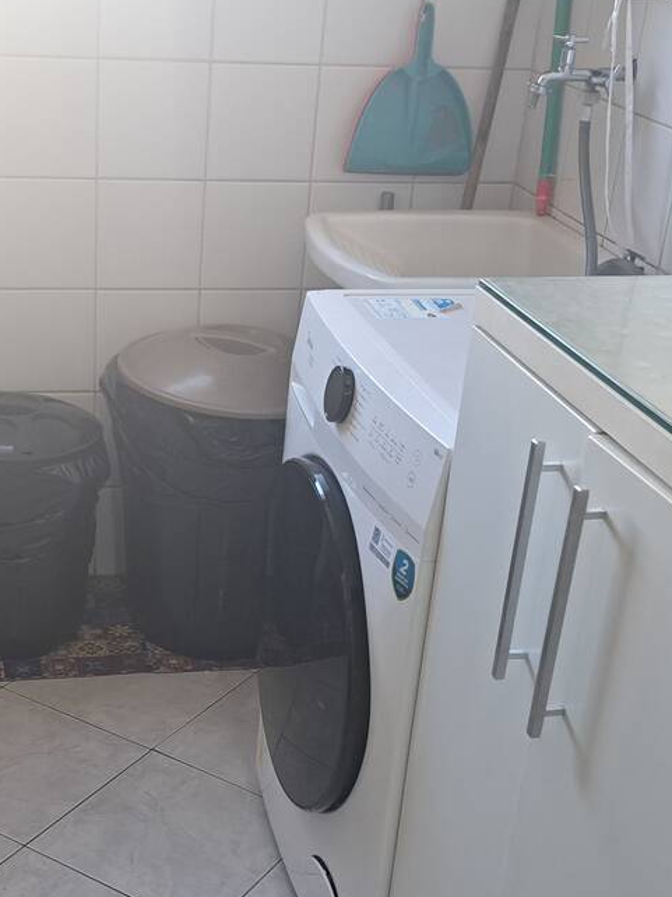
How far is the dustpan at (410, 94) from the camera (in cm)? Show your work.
Edge pixels: (425, 2), (425, 177)
Physical size ~ 32.1 cm
Size in pixels = 177 - 2 = 175 px
Focal length ~ 1390 px
Distance = focal length * physical size / size in pixels = 1390 * 32.1 / 175 = 255.0 cm
